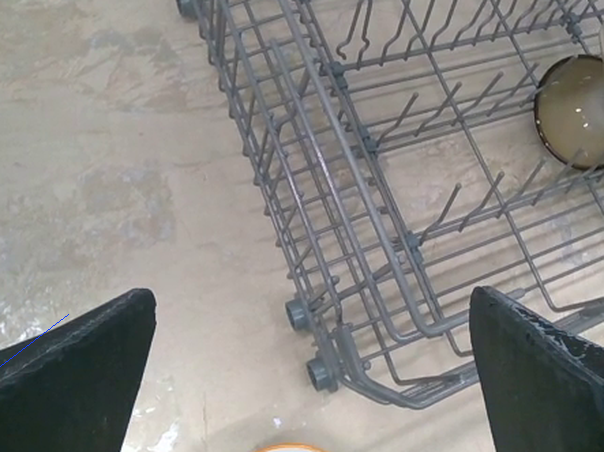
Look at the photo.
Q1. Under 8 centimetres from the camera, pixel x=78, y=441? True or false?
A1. false

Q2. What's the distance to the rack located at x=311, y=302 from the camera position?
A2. 44.7 centimetres

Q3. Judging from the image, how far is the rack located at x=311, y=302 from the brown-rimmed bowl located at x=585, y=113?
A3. 32.3 centimetres

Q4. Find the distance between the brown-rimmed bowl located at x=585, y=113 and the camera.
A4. 49.4 centimetres

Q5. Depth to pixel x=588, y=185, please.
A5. 55.1 centimetres

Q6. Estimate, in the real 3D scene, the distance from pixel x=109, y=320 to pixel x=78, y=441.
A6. 2.5 centimetres

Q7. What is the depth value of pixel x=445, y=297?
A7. 49.8 centimetres

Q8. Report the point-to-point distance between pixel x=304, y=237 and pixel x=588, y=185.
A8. 32.2 centimetres

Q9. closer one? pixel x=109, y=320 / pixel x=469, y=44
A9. pixel x=109, y=320

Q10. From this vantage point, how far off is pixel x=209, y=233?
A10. 48.5 centimetres

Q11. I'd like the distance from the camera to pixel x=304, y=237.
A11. 47.3 centimetres

